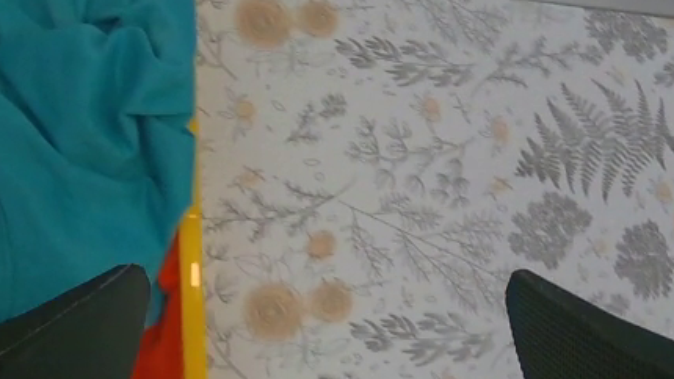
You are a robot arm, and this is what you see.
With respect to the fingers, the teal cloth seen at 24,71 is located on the left.
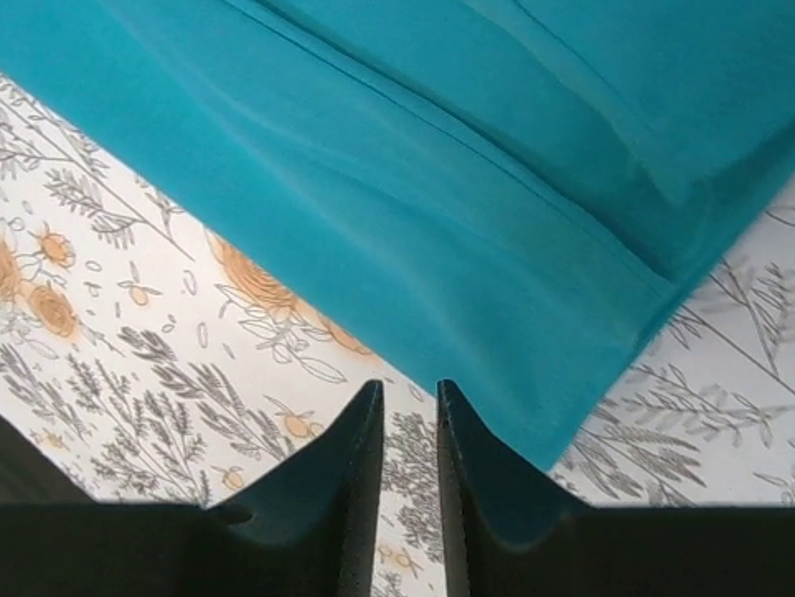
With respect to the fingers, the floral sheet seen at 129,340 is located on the left.
